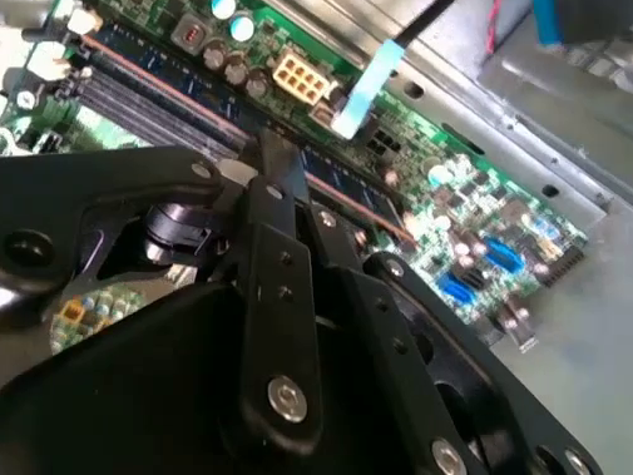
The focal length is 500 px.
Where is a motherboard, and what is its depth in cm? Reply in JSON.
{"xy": [176, 55], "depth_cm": 17.8}
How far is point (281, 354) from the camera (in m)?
0.070
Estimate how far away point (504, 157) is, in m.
0.218
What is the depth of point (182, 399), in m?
0.065
